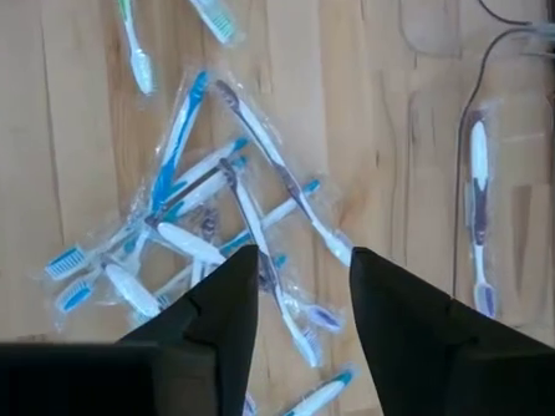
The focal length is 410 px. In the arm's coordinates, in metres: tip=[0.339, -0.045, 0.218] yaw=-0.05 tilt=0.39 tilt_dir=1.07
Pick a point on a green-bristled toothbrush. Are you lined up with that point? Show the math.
Green-bristled toothbrush: pixel (138, 56)
Going straight down, the gripper lands at: (233, 212)
Offset right in the image ≈ -0.075 m
Offset up in the image ≈ 0.121 m
Image right, in the arm's axes = (cos(yaw), sin(yaw)) = (cos(-0.05), sin(-0.05)) = (0.999, -0.050)
Image up, in the arm's axes = (-sin(yaw), cos(yaw)) = (0.050, 0.999)
Move = offset right · image right + offset up · image up = -0.075 · (0.999, -0.050) + 0.121 · (0.050, 0.999) = (-0.069, 0.125) m
Goal = tip + move = (0.339, -0.045) + (-0.069, 0.125) = (0.270, 0.080) m
Distance to move = √((-0.069)² + 0.125²) = 0.143 m
Lined up (within 0.02 m)? 0.143 ≥ 0.02, so no
